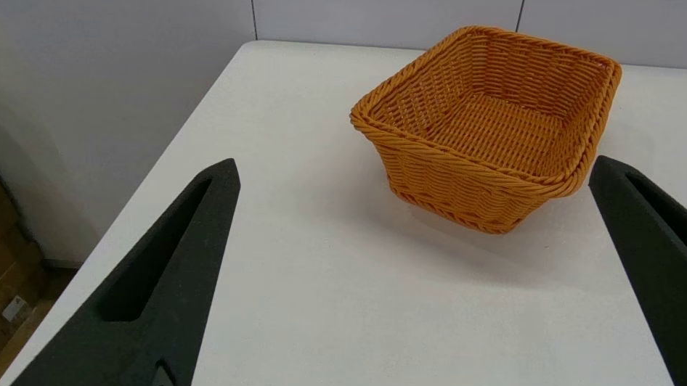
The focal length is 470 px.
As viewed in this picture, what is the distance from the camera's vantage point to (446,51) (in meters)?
0.51

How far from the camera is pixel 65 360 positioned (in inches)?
2.80

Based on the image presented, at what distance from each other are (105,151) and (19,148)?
0.16 metres

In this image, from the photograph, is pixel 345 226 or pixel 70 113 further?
pixel 70 113

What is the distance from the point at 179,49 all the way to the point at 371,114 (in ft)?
1.45

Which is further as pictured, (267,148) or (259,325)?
(267,148)

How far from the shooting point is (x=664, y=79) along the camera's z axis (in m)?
0.65

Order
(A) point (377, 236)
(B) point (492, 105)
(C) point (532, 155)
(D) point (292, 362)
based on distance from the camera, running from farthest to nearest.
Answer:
(B) point (492, 105), (C) point (532, 155), (A) point (377, 236), (D) point (292, 362)

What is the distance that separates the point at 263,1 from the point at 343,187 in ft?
1.17

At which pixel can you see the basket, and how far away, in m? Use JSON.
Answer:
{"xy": [489, 135], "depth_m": 0.526}

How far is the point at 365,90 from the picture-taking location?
23.49 inches

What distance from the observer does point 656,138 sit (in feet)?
1.74

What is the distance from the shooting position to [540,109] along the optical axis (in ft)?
1.84

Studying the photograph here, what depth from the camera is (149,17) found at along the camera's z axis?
69.5cm

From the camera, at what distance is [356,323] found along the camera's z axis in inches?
13.38

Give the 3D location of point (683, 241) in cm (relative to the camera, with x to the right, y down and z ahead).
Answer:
(6.9, 1.0, 8.8)

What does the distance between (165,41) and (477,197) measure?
55.3 centimetres

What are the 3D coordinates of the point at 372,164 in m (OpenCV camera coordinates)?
(0.031, -0.029, 0.482)
